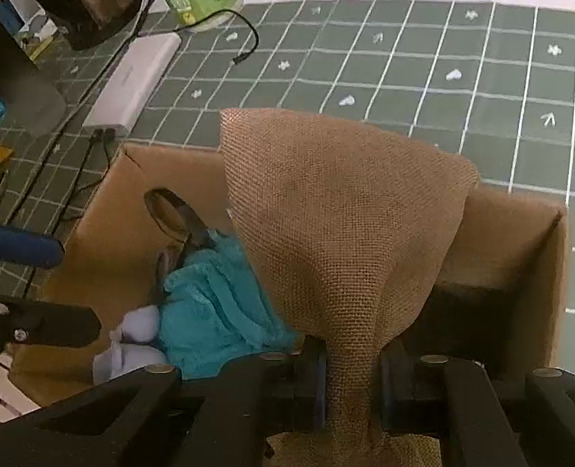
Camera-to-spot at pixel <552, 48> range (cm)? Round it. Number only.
45
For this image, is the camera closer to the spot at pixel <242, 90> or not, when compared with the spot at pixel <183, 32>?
yes
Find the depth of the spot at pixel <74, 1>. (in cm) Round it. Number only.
70
